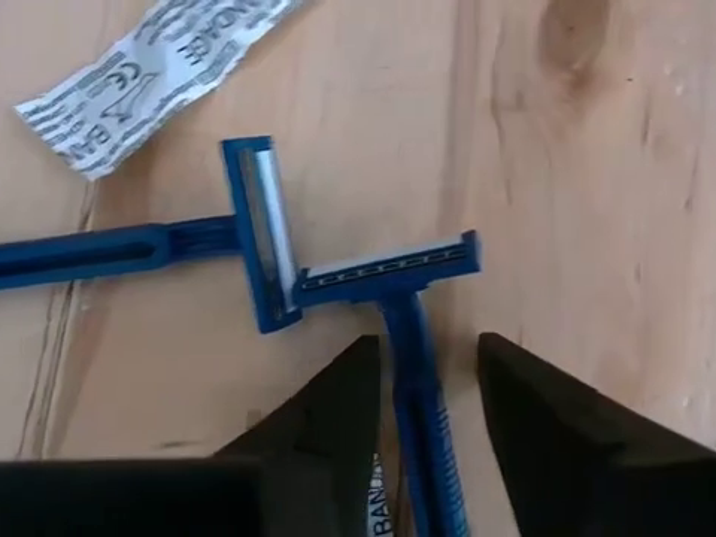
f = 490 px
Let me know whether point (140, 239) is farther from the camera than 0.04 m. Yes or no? Yes
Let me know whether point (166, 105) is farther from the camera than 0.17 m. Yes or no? No
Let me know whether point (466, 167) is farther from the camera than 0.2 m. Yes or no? No
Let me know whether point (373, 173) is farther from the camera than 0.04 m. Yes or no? Yes
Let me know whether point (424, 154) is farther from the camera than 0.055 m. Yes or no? Yes
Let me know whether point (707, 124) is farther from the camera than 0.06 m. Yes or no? Yes
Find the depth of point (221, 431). Estimated at 0.105 m.
